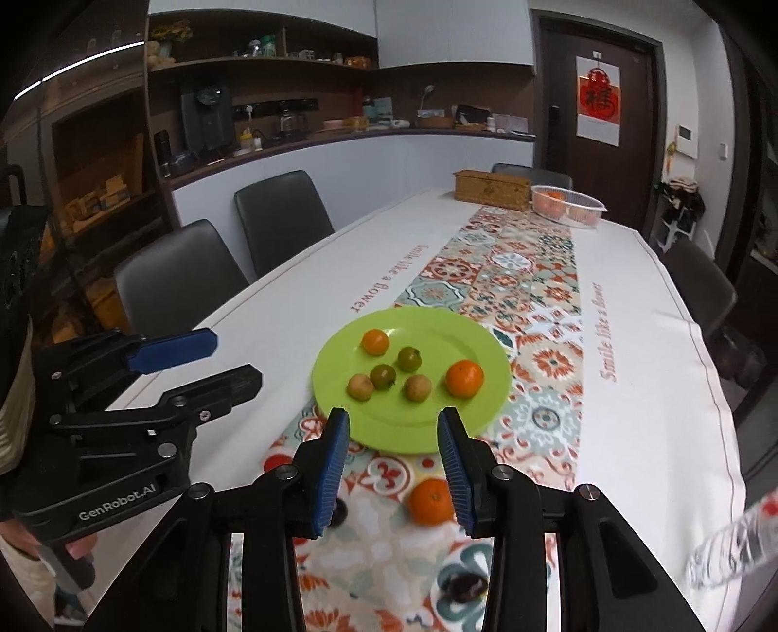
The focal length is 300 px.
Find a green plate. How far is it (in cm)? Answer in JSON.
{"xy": [387, 422], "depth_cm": 28.5}
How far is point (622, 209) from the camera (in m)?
1.622
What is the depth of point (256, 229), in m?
0.931
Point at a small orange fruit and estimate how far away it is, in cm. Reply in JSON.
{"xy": [374, 341], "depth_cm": 35.3}
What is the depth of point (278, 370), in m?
0.362
